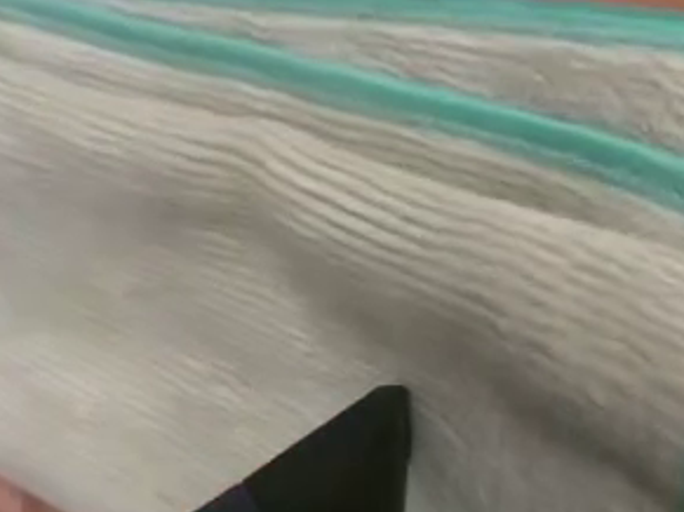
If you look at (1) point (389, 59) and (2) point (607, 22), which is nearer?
(2) point (607, 22)

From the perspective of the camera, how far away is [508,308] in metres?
0.102

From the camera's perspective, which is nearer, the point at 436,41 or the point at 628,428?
the point at 628,428

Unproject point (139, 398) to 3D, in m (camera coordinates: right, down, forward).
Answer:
(-0.039, 0.028, 0.159)

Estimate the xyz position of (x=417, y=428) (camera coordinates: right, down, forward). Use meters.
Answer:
(0.012, 0.027, 0.118)

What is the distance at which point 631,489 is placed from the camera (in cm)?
9.4

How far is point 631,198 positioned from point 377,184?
38 mm

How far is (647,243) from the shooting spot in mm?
95

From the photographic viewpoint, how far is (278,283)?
132 millimetres

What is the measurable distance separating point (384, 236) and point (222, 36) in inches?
1.95

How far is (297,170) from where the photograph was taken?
0.408 ft

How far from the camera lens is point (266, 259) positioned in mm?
132

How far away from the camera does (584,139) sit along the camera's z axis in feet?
0.330

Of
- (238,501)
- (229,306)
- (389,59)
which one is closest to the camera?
(238,501)

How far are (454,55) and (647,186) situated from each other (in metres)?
0.036

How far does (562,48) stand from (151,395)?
4.04 inches

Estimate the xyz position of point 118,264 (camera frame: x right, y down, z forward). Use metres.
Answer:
(-0.042, 0.002, 0.157)

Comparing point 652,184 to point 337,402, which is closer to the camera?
point 652,184

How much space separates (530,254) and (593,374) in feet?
0.060

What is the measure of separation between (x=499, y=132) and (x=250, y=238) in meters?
0.048

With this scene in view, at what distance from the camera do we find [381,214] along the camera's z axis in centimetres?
11.5

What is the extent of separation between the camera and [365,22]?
123mm

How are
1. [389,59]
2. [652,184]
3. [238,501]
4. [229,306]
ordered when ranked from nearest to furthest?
[238,501], [652,184], [389,59], [229,306]
